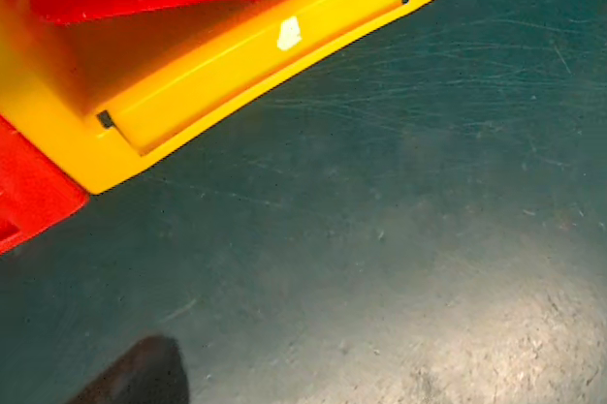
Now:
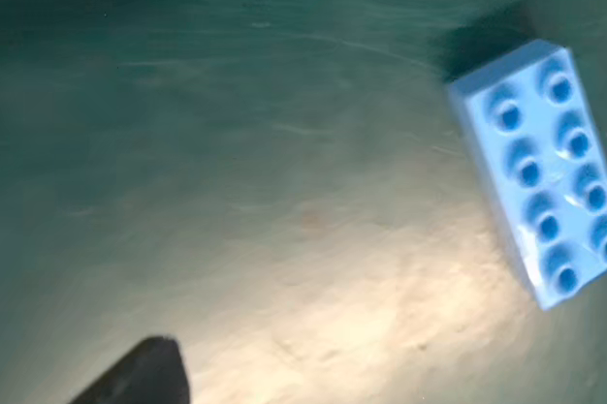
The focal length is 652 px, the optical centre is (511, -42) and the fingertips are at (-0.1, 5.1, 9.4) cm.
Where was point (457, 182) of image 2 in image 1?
out of view
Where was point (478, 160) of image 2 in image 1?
out of view
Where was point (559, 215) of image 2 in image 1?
out of view
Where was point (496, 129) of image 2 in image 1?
out of view
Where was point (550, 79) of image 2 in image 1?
out of view
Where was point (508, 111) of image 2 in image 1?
out of view
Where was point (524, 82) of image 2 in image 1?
out of view
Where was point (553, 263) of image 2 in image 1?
out of view
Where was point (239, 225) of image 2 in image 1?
[526, 223]
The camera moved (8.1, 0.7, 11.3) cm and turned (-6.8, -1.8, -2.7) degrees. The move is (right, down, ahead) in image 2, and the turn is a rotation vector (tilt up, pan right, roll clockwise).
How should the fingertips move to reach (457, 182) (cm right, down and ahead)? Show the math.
Same point in image 1: out of view, so can't triangulate
Depth by eye: about 19.2 cm
Right of the camera: about -1.6 cm
Down from the camera: about 6.2 cm
Offset = (right, down, depth) - fingertips = (-1.6, 6.2, 19.2) - (-0.1, 5.1, 9.4) = (-1.5, 1.1, 9.8) cm
Would closing now pinch that exact spot? no
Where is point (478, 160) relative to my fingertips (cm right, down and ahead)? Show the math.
Same point in image 1: out of view, so can't triangulate
Depth by eye: about 18.3 cm
Right of the camera: about -0.9 cm
Down from the camera: about 5.3 cm
Offset = (right, down, depth) - fingertips = (-0.9, 5.3, 18.3) - (-0.1, 5.1, 9.4) = (-0.8, 0.2, 8.9) cm
Would closing now pinch that exact spot? no
